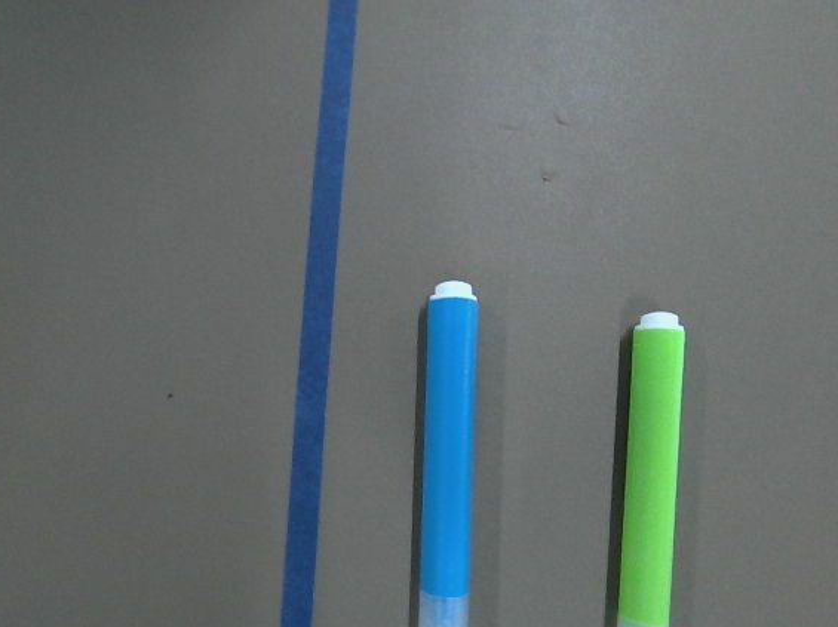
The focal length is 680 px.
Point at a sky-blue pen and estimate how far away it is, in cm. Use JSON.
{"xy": [454, 307], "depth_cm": 21.4}
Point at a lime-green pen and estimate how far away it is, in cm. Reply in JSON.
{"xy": [657, 334], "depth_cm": 21.6}
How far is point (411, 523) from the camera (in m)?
0.221
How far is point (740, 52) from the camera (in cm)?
24.0
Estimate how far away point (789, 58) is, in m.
0.240
